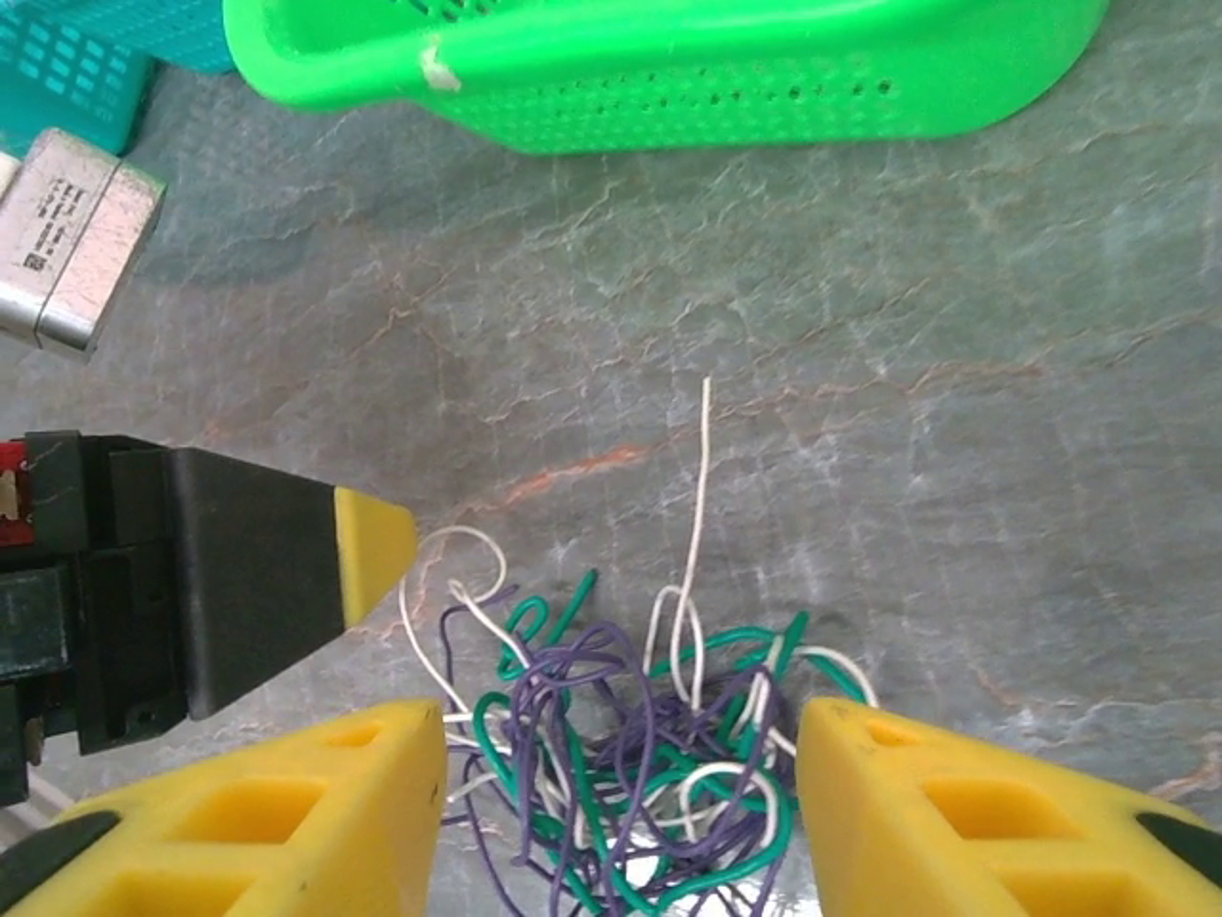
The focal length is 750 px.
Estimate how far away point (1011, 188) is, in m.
0.19
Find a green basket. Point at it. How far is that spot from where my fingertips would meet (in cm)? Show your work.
Where the fingertips would meet: at (621, 733), depth: about 9.3 cm
Green basket: at (541, 75), depth: about 15.8 cm
Forward = object depth - fingertip depth = 15.8 - 9.3 = 6.5 cm
Right of the fingertips: about -1.7 cm
Down from the fingertips: about -11.5 cm
Straight-line distance = sqrt(forward^2 + right^2 + down^2) = sqrt(6.5^2 + (-1.7)^2 + (-11.5)^2) = 13.3 cm
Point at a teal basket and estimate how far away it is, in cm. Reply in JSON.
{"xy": [69, 81], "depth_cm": 41.7}
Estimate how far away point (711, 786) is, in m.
0.19
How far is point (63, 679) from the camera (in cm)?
14.3
